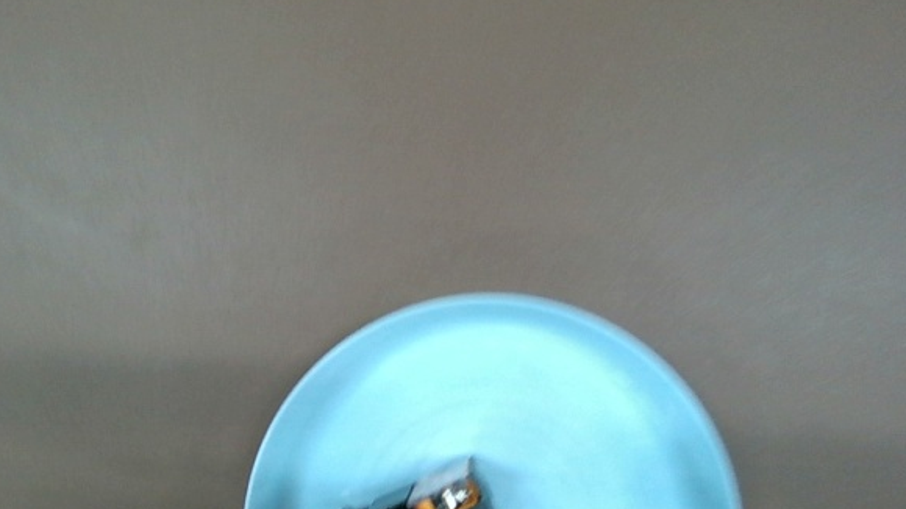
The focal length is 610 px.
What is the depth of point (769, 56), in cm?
23.4
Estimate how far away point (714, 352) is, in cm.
23.7
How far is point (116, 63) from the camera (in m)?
0.252
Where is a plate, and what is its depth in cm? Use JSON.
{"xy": [581, 430], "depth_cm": 23.8}
